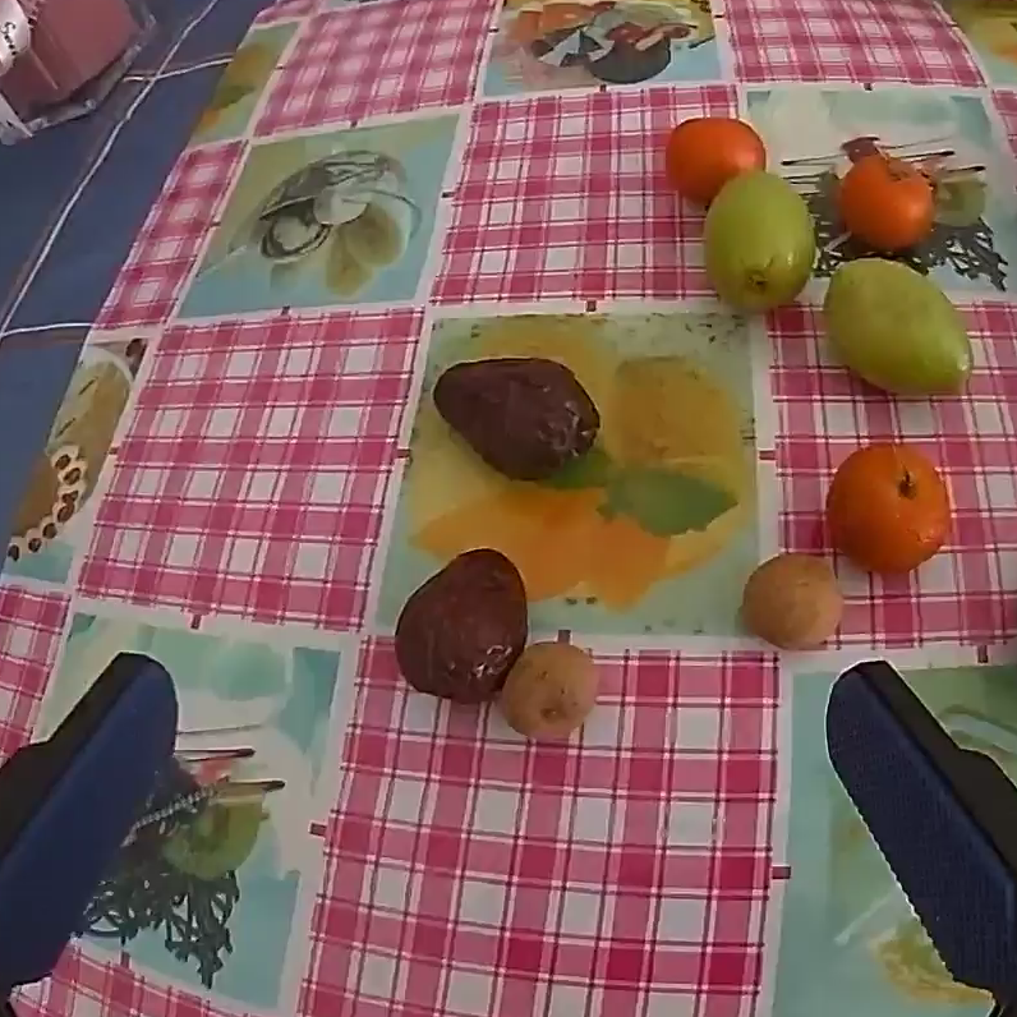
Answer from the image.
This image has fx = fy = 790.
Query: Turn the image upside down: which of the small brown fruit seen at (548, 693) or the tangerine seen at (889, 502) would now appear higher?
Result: the small brown fruit
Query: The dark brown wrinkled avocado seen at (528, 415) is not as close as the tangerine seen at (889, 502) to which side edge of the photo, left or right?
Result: right
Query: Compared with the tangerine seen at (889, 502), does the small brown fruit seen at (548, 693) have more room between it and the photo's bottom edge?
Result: no
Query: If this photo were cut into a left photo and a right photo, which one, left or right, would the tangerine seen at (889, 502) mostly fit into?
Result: right
